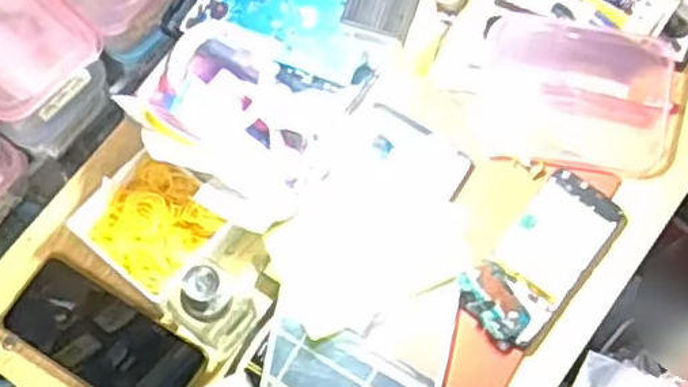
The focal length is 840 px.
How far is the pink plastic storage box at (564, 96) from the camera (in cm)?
74.8
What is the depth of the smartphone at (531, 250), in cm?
72.2
